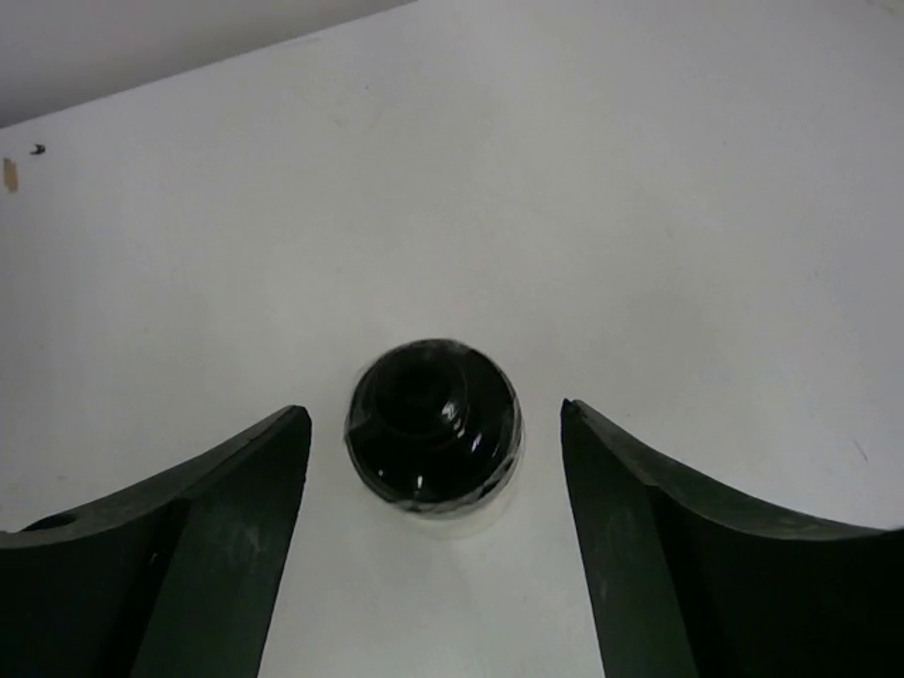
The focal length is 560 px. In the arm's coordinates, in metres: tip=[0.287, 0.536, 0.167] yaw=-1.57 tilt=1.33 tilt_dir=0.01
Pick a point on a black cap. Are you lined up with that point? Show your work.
Black cap: pixel (434, 415)
Going straight down, the gripper lands at: (438, 430)
Error right in the picture: about -0.001 m
Error up in the picture: about 0.004 m
Picture right, in the arm's axes = (cos(yaw), sin(yaw)) = (cos(-1.57), sin(-1.57)) = (0.001, -1.000)
Picture up, in the arm's axes = (-sin(yaw), cos(yaw)) = (1.000, 0.001)
Move = error right * picture right + error up * picture up = -0.001 * (0.001, -1.000) + 0.004 * (1.000, 0.001) = (0.004, 0.001) m
New position = tip + move = (0.287, 0.536) + (0.004, 0.001) = (0.291, 0.537) m
Distance to move = sqrt(0.004^2 + 0.001^2) = 0.004 m
Lined up (within 0.02 m)? 0.004 < 0.02, so yes
